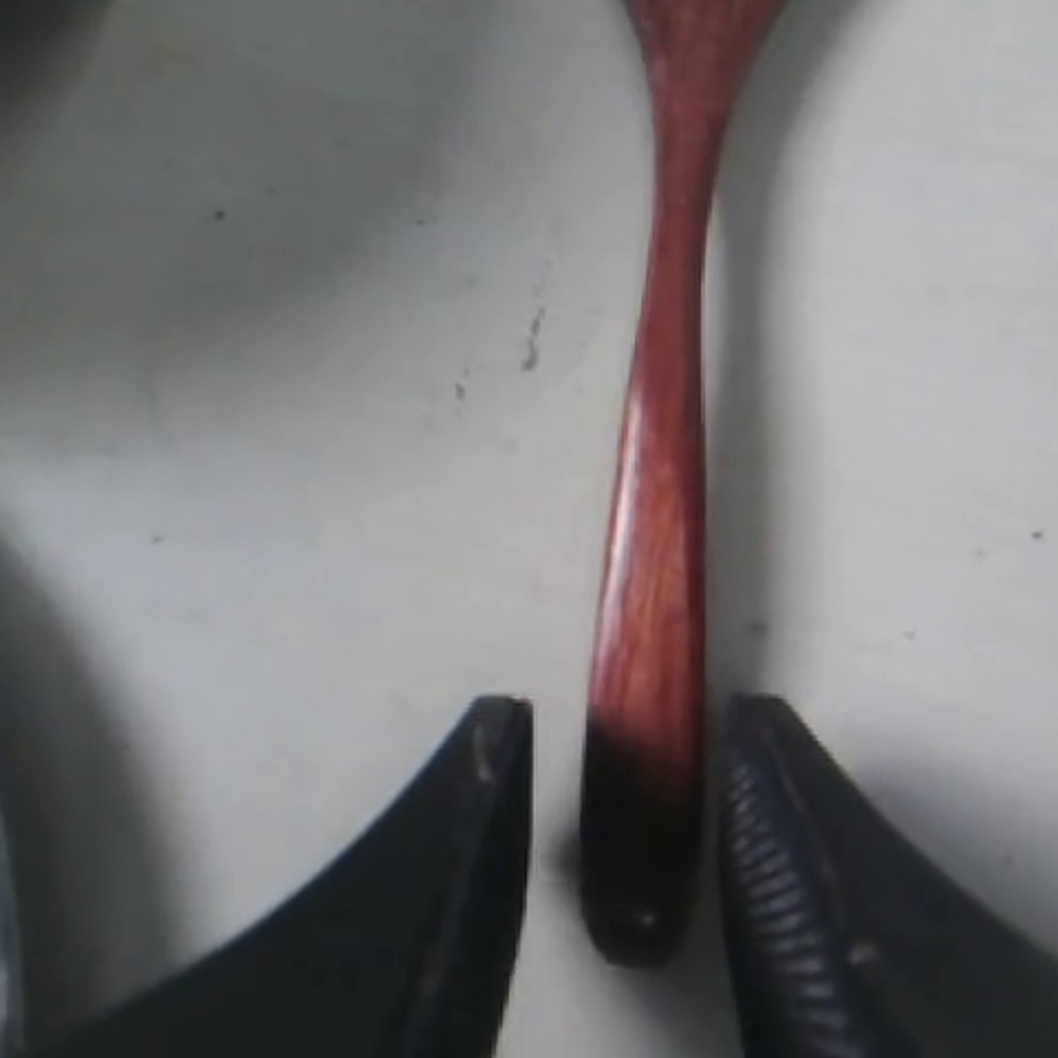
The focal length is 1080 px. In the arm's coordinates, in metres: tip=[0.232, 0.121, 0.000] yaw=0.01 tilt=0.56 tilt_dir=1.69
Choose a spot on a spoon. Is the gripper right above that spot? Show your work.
Spoon: at (666, 444)
Spot straight below the gripper: (633, 772)
Error right in the picture ≈ 0.003 m
Error up in the picture ≈ 0.038 m
Picture right, in the arm's axes = (cos(yaw), sin(yaw)) = (cos(0.01), sin(0.01)) = (1.000, 0.010)
Picture up, in the arm's axes = (-sin(yaw), cos(yaw)) = (-0.010, 1.000)
Move = error right × picture right + error up × picture up = 0.003 × (1.000, 0.010) + 0.038 × (-0.010, 1.000) = (0.003, 0.038) m
Target = tip + move = (0.232, 0.121) + (0.003, 0.038) = (0.235, 0.159) m
Length of the move = √(0.003² + 0.038²) = 0.038 m
Lined up (within 0.02 m)? 0.038 ≥ 0.02, so no
